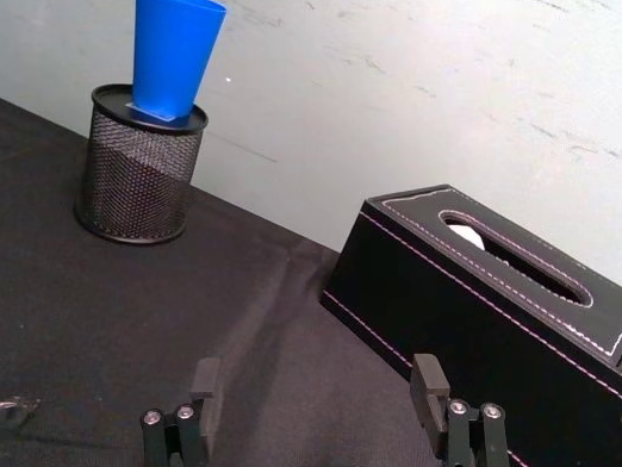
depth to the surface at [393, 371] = 33 centimeters
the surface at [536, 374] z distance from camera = 27 centimeters
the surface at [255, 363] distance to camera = 30 centimeters
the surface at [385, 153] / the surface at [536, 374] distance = 43 centimeters
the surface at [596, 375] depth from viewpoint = 25 centimeters
